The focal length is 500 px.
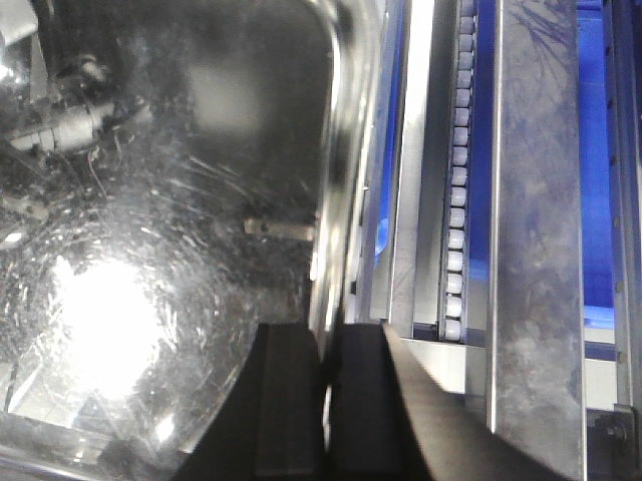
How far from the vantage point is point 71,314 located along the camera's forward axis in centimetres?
18.6

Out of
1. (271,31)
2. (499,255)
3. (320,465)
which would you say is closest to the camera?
(320,465)

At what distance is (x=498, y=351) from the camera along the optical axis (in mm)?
203

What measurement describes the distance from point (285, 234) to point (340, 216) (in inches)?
1.15

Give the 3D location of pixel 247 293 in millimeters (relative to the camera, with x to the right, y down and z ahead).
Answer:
(-26, 24, 173)

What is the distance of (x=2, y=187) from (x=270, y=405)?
16.4 cm

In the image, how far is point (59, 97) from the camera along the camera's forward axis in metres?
0.185

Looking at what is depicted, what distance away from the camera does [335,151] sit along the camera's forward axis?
0.514 feet

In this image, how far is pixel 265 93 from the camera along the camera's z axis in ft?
0.542

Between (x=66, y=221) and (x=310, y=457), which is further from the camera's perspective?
(x=66, y=221)

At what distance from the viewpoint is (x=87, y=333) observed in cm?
18.4

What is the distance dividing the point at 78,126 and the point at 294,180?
8.5 centimetres

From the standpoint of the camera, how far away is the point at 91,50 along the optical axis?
180 millimetres

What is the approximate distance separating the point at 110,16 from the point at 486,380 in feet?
0.657

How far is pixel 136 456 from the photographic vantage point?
0.185 metres

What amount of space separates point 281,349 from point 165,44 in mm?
124

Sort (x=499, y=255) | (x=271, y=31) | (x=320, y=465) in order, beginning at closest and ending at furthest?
(x=320, y=465) → (x=271, y=31) → (x=499, y=255)

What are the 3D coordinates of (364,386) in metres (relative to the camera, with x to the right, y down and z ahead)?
(0.008, 0.030, 0.092)

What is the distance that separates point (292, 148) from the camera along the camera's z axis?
6.50 inches

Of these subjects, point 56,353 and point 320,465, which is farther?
point 56,353

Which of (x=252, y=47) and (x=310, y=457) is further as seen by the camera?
(x=252, y=47)

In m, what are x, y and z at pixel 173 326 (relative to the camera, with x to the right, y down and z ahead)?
(-0.053, 0.036, 0.176)

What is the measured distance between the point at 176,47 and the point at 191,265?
7.6cm
